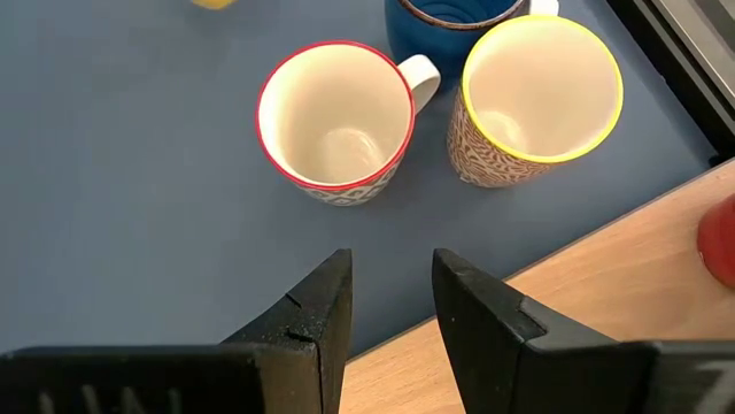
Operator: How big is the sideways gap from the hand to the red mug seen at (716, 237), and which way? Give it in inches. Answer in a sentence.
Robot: It comes to 8.0 in right.
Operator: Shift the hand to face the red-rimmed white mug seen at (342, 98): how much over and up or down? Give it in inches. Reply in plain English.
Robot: 1.1 in left and 1.4 in up to line up with the red-rimmed white mug seen at (342, 98).
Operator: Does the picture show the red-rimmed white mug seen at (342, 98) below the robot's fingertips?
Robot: No.
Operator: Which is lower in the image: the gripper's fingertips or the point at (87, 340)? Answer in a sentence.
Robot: In the image, the point at (87, 340) appears lower than the gripper's fingertips.
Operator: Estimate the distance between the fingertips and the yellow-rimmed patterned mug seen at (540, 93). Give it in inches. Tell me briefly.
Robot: Approximately 7.9 in.
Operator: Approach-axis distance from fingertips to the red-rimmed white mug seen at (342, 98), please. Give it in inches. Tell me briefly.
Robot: Something like 6.5 in.
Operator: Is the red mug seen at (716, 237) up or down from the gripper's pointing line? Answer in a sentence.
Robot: In gripper coordinates, pointing straight at the red mug seen at (716, 237) requires the gripper to move down.
